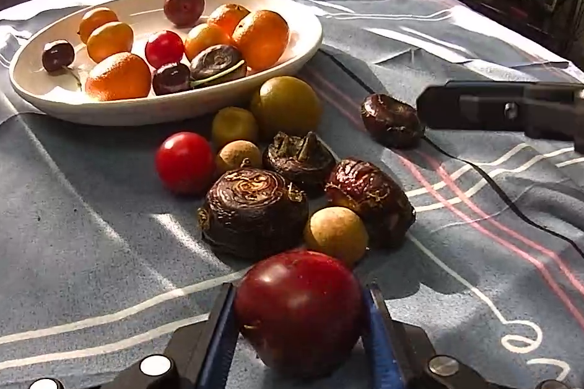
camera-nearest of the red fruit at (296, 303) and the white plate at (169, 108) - The red fruit
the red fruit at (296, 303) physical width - 3.6 cm
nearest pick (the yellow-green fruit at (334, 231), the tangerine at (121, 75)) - The yellow-green fruit
